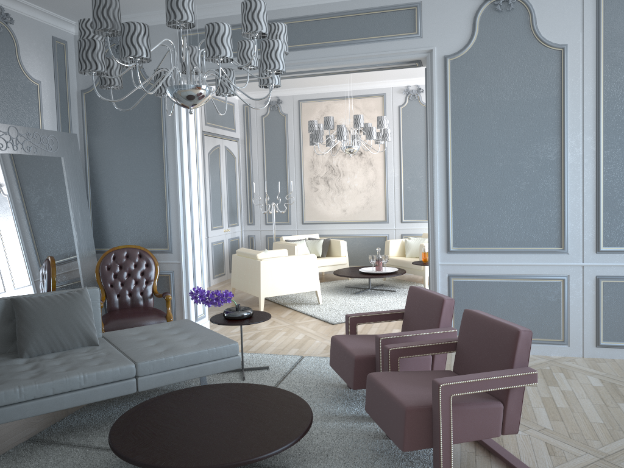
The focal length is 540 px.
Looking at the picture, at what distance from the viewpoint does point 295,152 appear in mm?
8057

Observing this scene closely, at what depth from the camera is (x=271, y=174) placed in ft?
26.9

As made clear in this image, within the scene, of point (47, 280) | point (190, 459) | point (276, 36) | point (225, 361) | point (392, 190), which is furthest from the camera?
point (392, 190)

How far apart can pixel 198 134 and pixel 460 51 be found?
2319 mm

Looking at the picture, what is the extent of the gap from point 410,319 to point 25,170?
305 centimetres

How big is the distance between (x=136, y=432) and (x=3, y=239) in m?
2.24

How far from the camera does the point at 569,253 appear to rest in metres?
3.79

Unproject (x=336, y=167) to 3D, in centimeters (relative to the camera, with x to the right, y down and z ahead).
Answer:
(36, -83, 791)

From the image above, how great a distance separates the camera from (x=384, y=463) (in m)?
2.41

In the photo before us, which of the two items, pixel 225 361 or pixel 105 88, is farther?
pixel 225 361

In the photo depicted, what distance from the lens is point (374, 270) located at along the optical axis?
6.55m

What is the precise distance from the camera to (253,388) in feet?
9.02

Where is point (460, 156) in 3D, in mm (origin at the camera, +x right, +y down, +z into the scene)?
(1088, -494, 3944)

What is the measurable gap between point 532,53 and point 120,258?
11.5 ft

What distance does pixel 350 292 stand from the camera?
21.1 feet

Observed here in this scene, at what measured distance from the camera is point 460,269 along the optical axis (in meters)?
4.00

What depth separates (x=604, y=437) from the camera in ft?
8.57

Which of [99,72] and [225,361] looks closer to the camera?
[99,72]

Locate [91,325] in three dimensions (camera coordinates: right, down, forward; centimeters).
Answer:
(-129, 59, 317)

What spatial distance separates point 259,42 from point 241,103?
401 cm

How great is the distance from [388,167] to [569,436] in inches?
213

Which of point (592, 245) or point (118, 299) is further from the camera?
point (118, 299)

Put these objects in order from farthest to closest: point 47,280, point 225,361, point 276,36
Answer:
1. point 47,280
2. point 225,361
3. point 276,36
